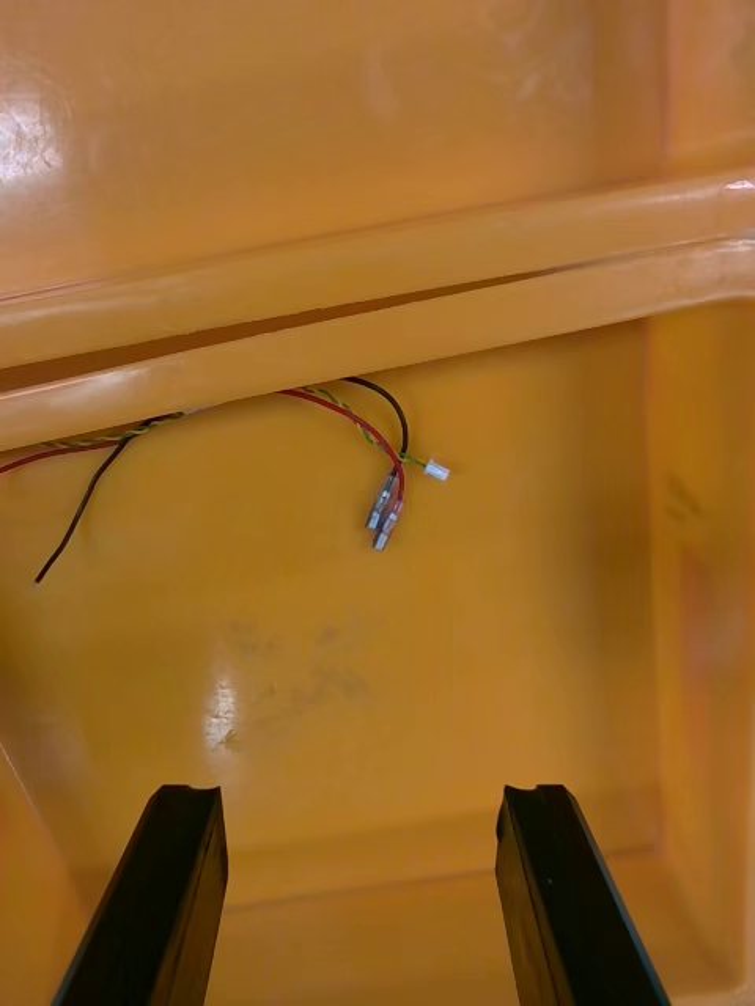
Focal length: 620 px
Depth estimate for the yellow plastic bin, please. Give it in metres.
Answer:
~0.156 metres.
